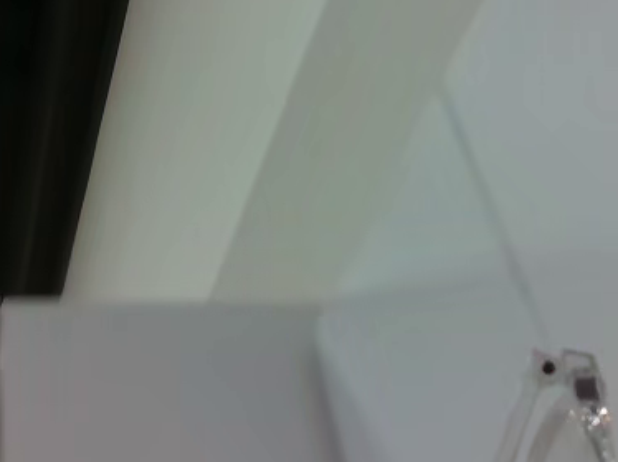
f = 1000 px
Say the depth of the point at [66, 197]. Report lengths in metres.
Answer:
approximately 2.615 metres
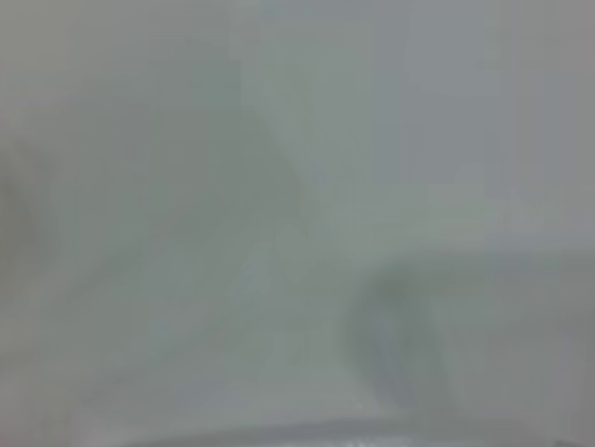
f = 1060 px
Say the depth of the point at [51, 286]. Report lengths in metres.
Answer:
approximately 0.260 metres
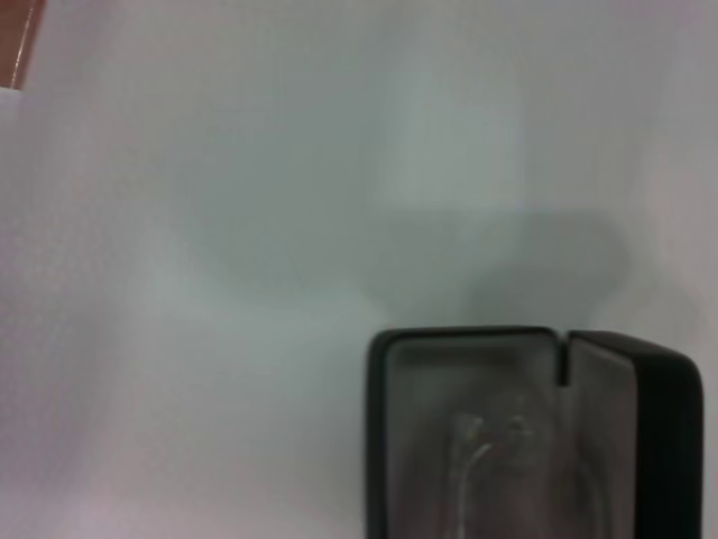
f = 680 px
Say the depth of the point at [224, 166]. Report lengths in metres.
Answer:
approximately 0.236 metres
